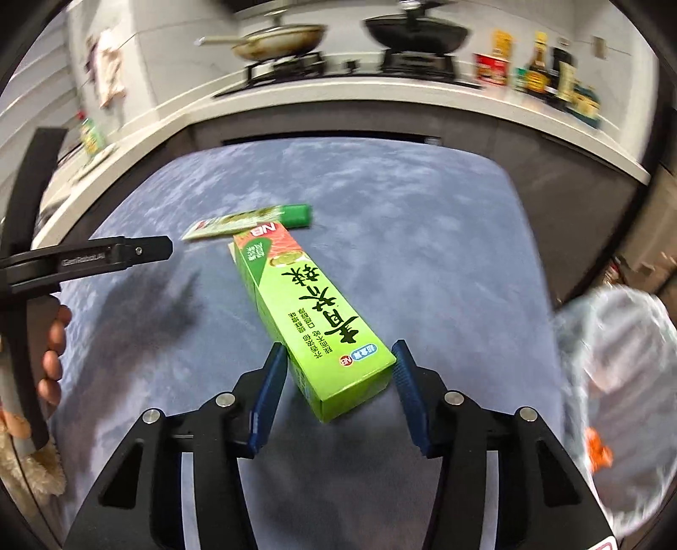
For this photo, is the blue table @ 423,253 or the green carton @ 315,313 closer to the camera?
the green carton
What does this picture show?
It shows a black gripper at a green box with Chinese writing over a blue-grey table in a kitchen.
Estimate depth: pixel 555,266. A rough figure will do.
25 in
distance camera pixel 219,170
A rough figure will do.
14 in
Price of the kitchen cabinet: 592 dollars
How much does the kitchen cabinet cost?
592 dollars
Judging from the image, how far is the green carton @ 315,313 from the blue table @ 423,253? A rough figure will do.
4 in
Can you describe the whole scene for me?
A black gripper with two jaws is at a long green box with Chinese writing, above a blue-grey table in a kitchen. A tube with a green cap lies on the table, and a hand holding another black device is at the left. Behind are a counter with two pans on a stove and some bottles, and a bin with a clear plastic liner is at the right.
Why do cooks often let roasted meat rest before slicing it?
Resting helps the meat keep more of its juices when it is cut.
